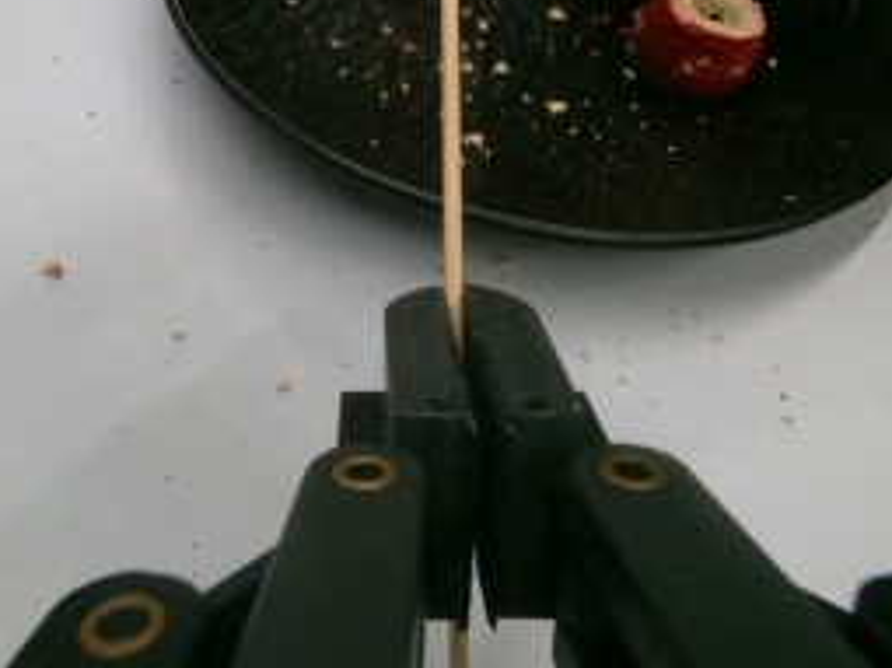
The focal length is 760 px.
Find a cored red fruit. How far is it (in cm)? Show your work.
Location: (697, 33)
Opposite edges: (641, 9), (754, 65)
Size in the image = √((754 - 641)² + (65 - 9)²) = 126 px
Actual size ≈ 3.0 cm
Distance from the camera = focal length · actual size / size in the image = 760 · 3.0 / 126 = 18.1 cm
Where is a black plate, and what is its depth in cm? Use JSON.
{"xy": [613, 162], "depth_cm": 17.4}
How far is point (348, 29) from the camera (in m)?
0.20
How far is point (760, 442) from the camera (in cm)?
15.3
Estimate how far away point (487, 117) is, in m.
0.18
